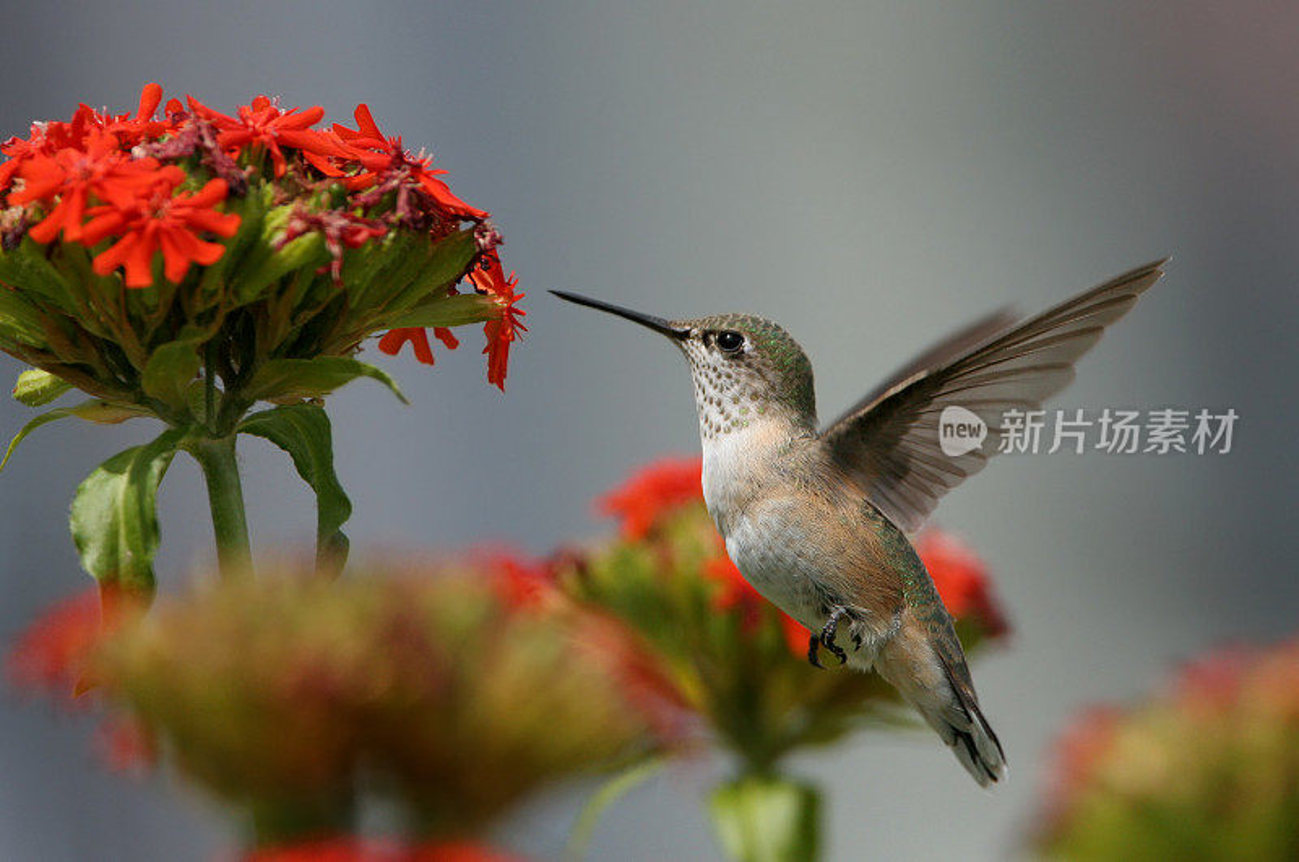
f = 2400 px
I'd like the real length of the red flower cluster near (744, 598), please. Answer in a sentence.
My estimate is 2.2 inches.
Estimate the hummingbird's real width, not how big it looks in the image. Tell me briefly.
Maybe 1.5 inches.
